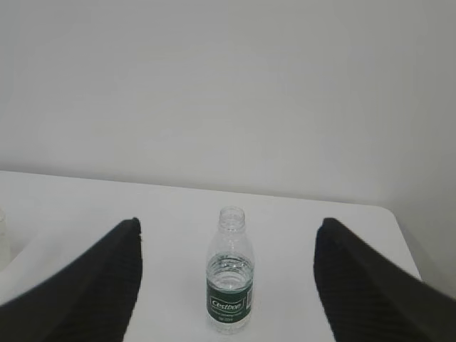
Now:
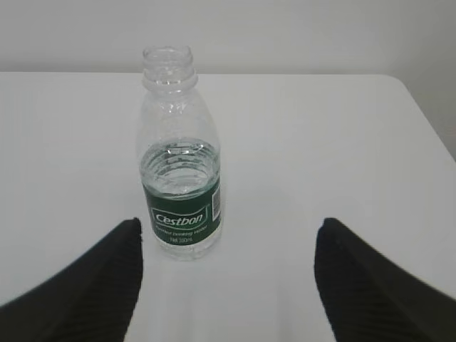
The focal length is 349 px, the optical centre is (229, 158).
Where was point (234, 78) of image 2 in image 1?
[266, 198]
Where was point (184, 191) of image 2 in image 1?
[231, 287]
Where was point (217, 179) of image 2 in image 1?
[251, 283]
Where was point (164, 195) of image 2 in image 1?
[219, 289]
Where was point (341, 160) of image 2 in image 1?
hidden
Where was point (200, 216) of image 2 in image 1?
[239, 304]
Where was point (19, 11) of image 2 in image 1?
[126, 144]
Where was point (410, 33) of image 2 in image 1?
[397, 179]
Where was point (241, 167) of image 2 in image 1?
[266, 270]
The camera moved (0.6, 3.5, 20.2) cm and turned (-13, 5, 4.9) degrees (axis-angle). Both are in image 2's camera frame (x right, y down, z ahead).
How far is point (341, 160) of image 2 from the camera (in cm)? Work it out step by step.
Same point in image 1: hidden, so can't triangulate
Depth ≈ 39.9 cm
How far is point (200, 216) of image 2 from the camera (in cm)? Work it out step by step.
Same point in image 1: (239, 304)
Lens distortion: small
Without the rotation = (239, 304) rotated by (13, -5, -4.9) degrees = (217, 218)
Disparity in x = 217 − 200 = 17 px
Pixels from centre = 217 − 229 = -12 px
Depth = (focal length × move right − pixels from centre × move ahead) ÷ disparity = (349 × 0.6 − (-12) × 20.2) ÷ 17 = (209.4 − (-242.4)) ÷ 17 = 451.8 ÷ 17 = 26.6 cm
